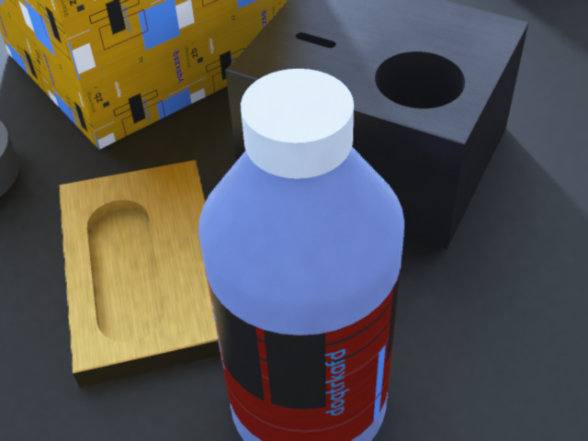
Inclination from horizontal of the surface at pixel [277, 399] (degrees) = 90
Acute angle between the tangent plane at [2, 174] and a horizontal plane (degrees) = 90
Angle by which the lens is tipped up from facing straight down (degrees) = 42
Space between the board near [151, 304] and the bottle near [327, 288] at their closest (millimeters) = 5
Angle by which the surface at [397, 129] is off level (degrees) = 89
